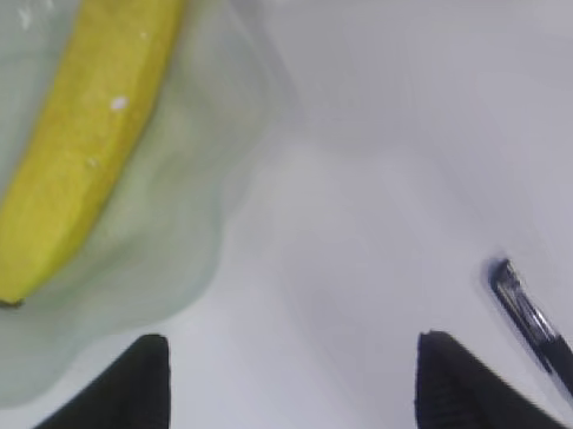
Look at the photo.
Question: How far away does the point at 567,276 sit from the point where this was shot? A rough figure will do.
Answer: 26 centimeters.

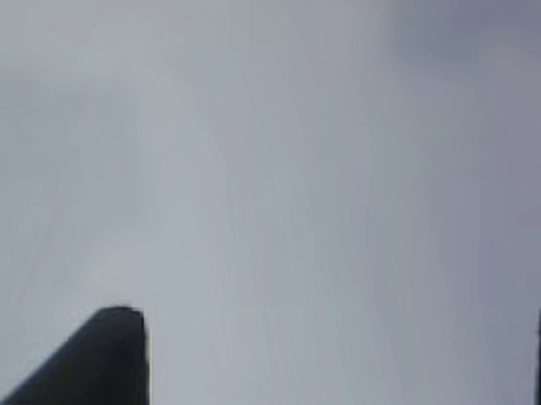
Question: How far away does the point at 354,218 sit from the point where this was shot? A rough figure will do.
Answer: 27 centimeters.

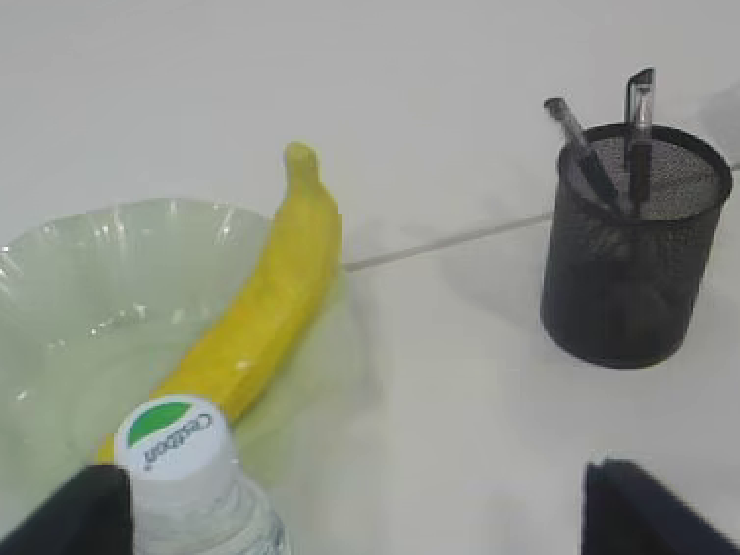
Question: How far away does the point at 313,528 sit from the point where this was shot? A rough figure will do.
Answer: 45 centimeters.

